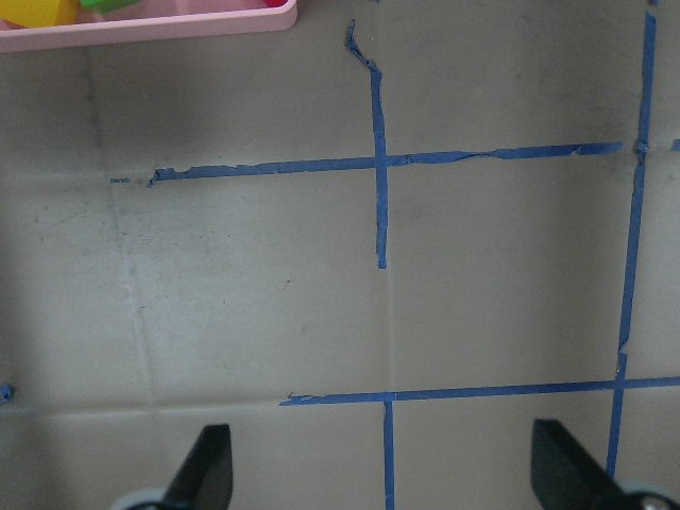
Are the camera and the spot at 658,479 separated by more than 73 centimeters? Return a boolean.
false
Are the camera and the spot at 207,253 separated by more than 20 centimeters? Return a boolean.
true
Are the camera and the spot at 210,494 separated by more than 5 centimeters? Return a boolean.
true
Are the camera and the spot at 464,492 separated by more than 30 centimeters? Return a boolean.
true
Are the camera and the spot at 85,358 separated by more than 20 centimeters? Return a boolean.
true
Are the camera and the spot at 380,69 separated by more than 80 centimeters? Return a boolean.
false
